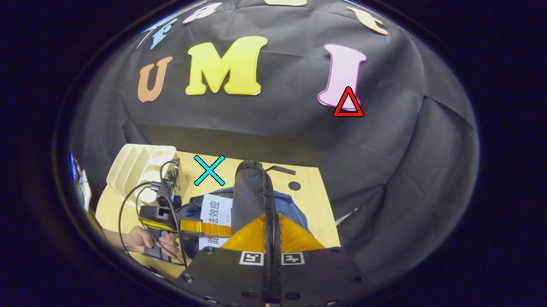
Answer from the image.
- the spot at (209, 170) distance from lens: 63 centimeters
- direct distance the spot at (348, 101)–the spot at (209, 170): 69 centimeters
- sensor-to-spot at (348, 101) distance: 41 centimeters
